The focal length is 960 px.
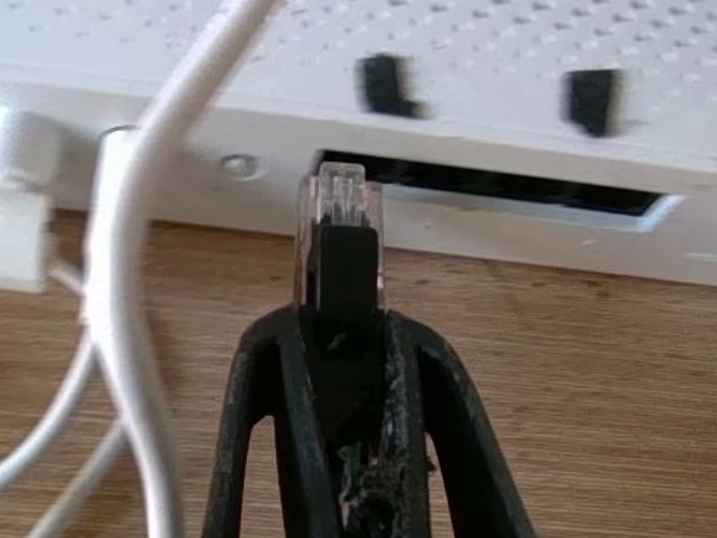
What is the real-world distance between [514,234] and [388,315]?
0.059m

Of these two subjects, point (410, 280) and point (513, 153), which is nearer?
point (513, 153)

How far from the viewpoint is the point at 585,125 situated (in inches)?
6.02

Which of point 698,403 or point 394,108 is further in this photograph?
point 698,403

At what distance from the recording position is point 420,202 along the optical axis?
0.544 ft

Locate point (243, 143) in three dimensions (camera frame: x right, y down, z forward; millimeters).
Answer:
(-18, -19, 151)

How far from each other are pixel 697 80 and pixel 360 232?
72 mm

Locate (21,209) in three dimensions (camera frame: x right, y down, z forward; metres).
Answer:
(-0.049, -0.009, 0.137)

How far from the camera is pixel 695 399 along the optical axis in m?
0.178

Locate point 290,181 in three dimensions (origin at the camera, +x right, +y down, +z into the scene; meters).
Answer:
(-0.012, -0.014, 0.160)

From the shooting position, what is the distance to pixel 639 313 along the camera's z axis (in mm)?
185

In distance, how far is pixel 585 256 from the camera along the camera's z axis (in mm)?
179

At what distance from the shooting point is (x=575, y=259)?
0.180m

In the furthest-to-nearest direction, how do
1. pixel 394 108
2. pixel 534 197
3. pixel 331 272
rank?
pixel 534 197 → pixel 394 108 → pixel 331 272

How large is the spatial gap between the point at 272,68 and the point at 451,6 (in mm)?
32

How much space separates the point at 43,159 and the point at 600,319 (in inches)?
4.06

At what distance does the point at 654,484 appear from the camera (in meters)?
0.168

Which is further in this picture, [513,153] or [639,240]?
[639,240]

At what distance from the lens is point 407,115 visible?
0.149 meters

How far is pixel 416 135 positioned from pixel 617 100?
0.109 ft

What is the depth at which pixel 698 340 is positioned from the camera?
0.184m

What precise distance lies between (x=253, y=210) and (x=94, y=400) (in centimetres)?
4.3

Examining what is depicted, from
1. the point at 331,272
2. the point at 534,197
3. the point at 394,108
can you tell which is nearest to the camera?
the point at 331,272
